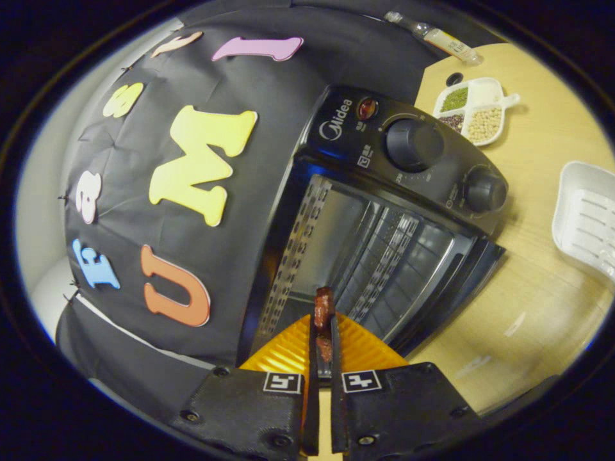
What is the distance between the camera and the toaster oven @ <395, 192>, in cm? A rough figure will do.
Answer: 11cm
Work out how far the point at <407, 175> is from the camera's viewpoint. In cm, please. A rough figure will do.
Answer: 11cm
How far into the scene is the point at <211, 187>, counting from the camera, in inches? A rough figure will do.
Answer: 20in
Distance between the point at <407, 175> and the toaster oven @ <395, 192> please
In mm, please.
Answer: 14mm
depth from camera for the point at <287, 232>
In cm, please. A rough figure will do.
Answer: 12cm
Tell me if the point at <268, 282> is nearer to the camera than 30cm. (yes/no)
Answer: yes
